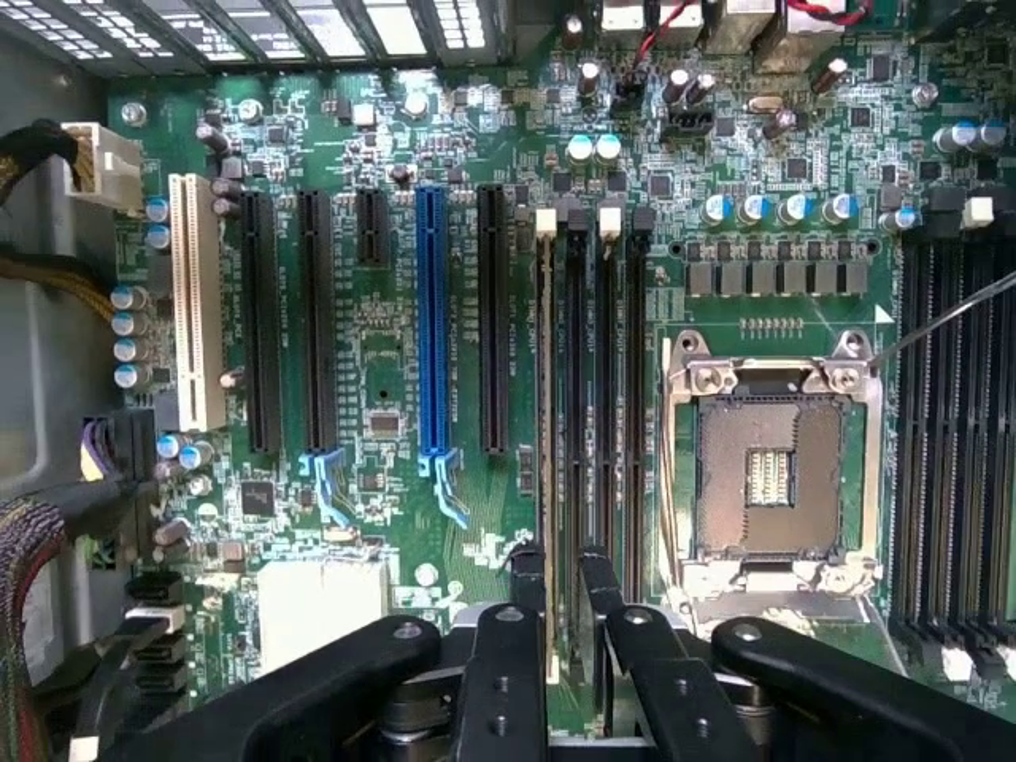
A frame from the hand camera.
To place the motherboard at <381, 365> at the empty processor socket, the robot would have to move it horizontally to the right in the image.
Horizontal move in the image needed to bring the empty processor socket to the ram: left.
